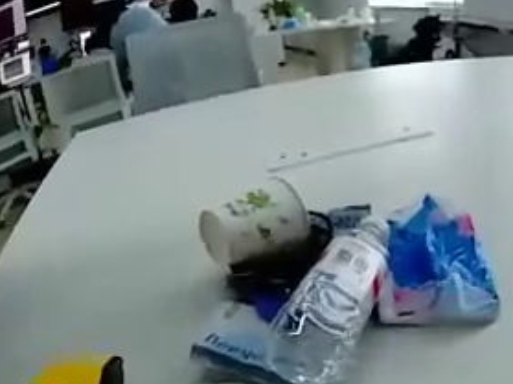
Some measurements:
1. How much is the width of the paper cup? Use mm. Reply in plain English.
The real width of the paper cup is roughly 52 mm.
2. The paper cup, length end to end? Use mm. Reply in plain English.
The true length of the paper cup, not its pixel size, is 94 mm.
